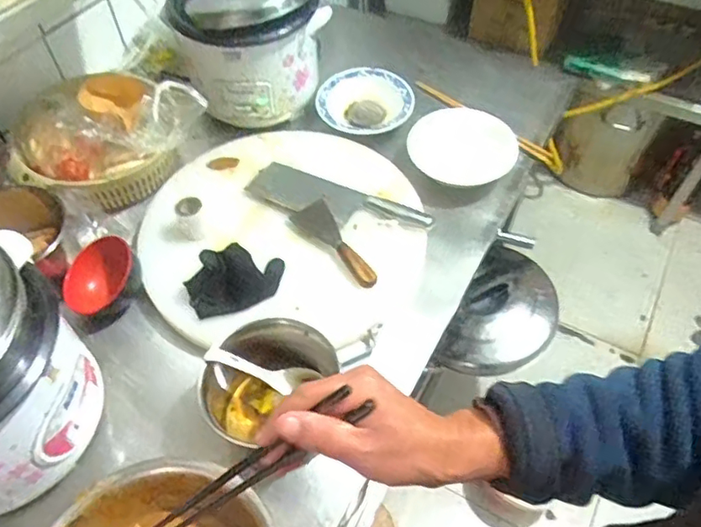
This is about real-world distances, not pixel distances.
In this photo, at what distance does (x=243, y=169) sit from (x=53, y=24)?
15.48 inches

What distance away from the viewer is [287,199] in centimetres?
87.6

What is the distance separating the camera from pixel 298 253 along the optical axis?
32.79 inches

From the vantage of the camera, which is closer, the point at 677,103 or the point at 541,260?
the point at 677,103

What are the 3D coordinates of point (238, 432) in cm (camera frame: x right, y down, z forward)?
(-13.8, 20.7, 69.5)

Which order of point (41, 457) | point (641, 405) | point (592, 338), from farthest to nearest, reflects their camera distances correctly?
1. point (592, 338)
2. point (41, 457)
3. point (641, 405)

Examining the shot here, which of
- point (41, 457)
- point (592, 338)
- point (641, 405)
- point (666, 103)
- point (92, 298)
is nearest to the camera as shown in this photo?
point (641, 405)

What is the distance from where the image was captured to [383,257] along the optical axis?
0.845m

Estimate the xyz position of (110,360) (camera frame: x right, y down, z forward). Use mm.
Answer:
(-320, 129, 753)

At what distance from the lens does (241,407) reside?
2.317ft

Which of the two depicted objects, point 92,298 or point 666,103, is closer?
point 92,298

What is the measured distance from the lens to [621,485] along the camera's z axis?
39.2cm

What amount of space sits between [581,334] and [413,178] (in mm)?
1042

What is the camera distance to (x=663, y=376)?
1.346 ft

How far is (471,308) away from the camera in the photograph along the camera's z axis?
1.153 meters

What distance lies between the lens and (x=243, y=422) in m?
0.700

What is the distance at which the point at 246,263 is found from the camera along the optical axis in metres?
0.760

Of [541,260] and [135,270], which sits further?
[541,260]

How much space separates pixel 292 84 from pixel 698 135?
1.354 meters

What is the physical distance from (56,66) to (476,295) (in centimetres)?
87.8

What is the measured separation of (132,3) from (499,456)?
1.021 metres

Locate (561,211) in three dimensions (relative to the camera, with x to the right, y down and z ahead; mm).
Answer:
(709, -174, 1905)

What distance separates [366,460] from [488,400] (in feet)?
0.351
